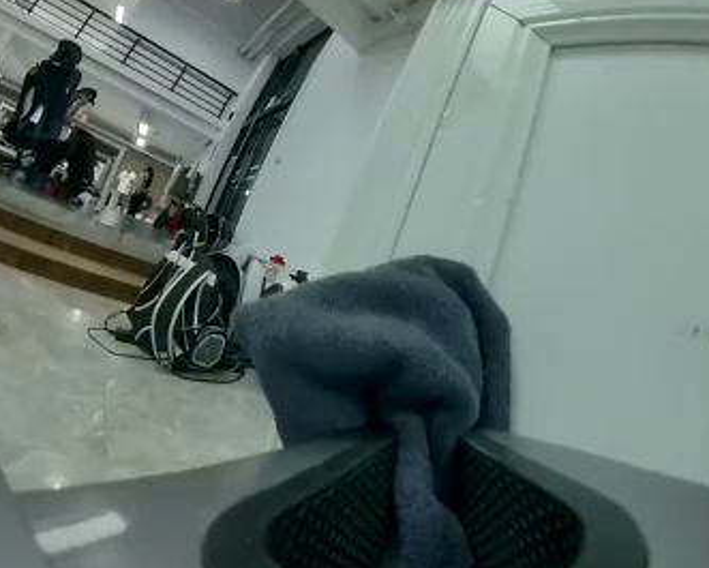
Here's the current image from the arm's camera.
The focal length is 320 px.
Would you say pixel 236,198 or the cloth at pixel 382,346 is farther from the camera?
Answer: pixel 236,198
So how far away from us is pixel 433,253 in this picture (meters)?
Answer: about 0.131 meters
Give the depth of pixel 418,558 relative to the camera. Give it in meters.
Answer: about 0.085 meters
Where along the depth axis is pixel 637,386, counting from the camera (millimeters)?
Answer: about 70 millimeters
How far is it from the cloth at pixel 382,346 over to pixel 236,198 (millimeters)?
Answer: about 4702 millimeters
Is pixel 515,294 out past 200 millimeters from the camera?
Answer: nope
